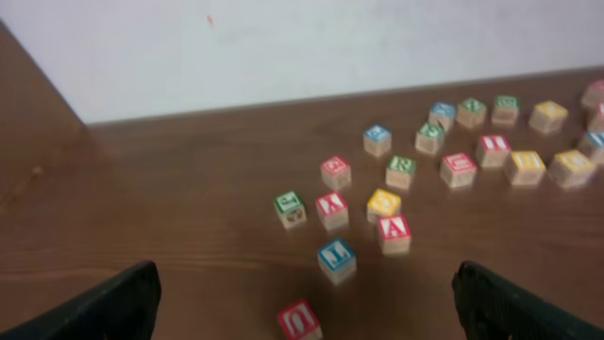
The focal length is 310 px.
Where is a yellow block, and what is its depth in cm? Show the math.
Location: (384, 202)
Opposite edges: (371, 196), (396, 207)
Size in pixels = sqrt((396 - 371)**2 + (207 - 196)**2) = 27 px
Actual size ~ 3.1 cm
Depth = focal length * actual size / size in pixels = 310 * 3.1 / 27 = 35.6 cm
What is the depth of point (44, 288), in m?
0.375
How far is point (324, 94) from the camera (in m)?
0.595
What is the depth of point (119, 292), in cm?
7.6
